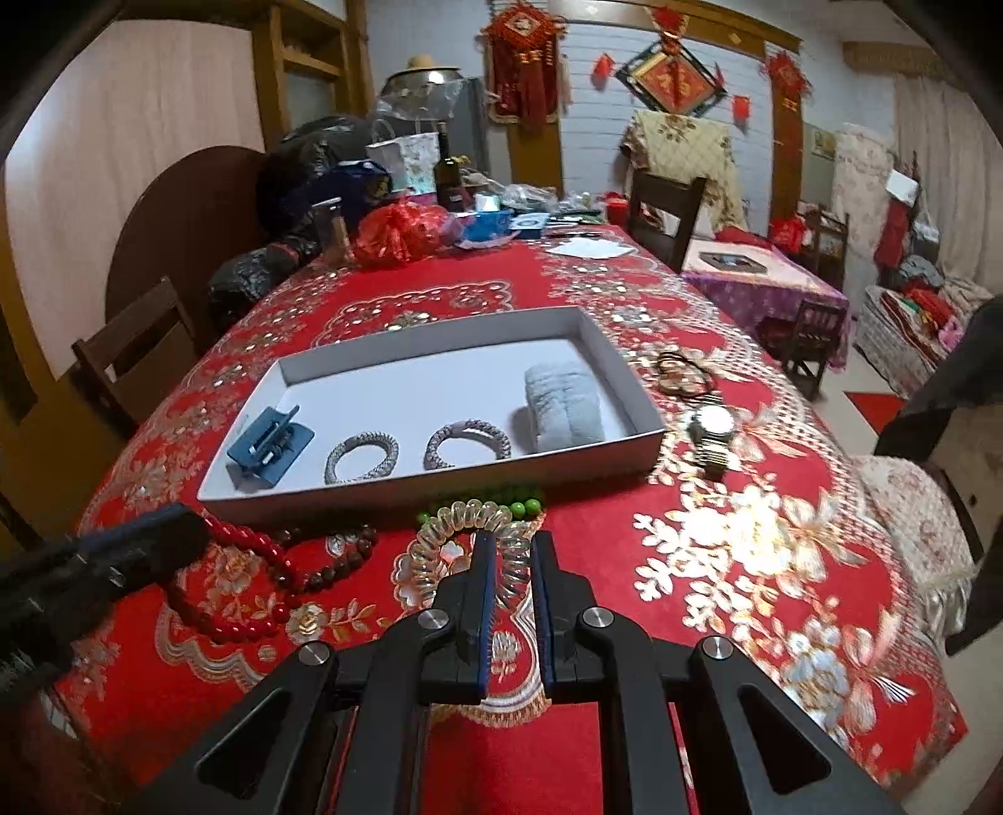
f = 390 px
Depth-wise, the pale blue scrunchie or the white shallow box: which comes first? the pale blue scrunchie
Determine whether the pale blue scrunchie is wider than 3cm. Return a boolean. true
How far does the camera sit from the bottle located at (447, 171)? 84.3cm
